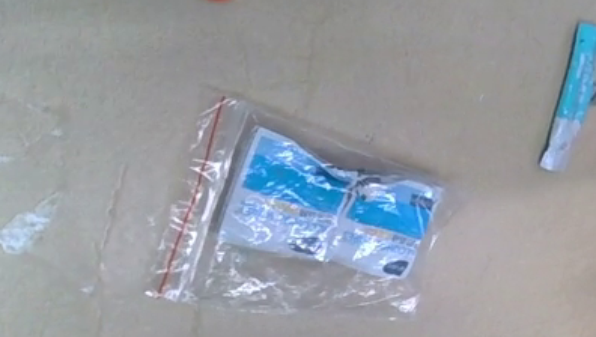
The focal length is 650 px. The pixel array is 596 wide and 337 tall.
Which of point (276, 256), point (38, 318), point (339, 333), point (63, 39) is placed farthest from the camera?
point (339, 333)

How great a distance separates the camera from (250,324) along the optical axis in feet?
0.98

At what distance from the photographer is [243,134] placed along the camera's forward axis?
0.28 meters

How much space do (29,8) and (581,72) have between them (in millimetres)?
251

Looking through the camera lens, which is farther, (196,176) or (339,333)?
(339,333)

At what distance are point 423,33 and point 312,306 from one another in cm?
13.7

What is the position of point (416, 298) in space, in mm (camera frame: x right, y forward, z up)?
(62, 332, -68)

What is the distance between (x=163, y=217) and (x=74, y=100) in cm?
5.6

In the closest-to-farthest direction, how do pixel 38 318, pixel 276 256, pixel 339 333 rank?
pixel 38 318 → pixel 276 256 → pixel 339 333

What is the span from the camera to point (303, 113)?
283 mm

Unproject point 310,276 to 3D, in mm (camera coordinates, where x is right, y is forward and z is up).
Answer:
(6, 305, -51)

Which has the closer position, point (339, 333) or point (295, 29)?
point (295, 29)

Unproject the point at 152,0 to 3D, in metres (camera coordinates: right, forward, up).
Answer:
(-0.052, 0.251, 0.060)

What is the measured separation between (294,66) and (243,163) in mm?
45

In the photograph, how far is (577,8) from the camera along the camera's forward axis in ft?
1.06

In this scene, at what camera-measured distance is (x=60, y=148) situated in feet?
0.83

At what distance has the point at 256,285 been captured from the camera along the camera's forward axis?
0.30 metres

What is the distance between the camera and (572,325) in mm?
383

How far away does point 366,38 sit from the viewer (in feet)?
0.94

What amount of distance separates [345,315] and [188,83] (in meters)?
0.14

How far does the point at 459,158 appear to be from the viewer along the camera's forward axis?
0.32 m

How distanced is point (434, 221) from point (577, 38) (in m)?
0.12
